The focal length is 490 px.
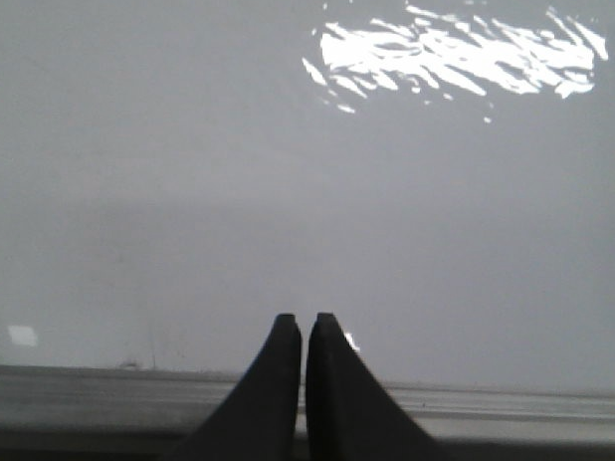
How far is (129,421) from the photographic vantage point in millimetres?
179

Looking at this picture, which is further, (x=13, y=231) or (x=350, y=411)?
(x=13, y=231)

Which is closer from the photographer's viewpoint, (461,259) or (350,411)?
(350,411)

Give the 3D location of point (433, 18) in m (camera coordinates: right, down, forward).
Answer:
(0.051, -0.087, 0.198)

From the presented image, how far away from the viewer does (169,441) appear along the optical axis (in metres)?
0.18

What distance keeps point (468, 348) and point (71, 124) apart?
0.17 metres

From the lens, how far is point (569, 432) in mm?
182

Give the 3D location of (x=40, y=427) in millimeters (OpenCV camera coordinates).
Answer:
(-95, 70, 179)

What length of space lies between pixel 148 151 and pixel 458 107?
4.87 inches

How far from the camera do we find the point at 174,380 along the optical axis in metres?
0.18

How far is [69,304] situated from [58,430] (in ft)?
0.14

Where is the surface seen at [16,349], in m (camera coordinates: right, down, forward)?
(-0.107, 0.044, 0.184)

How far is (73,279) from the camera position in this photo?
186 mm

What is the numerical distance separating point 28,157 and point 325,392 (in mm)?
162

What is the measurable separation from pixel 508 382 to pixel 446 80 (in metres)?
0.12

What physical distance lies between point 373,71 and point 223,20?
64 mm

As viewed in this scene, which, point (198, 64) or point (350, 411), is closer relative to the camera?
point (350, 411)

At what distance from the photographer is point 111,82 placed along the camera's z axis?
0.19 m

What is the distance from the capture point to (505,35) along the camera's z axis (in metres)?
0.20

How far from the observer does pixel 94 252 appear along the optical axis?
187 mm

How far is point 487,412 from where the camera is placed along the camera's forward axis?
7.21 inches
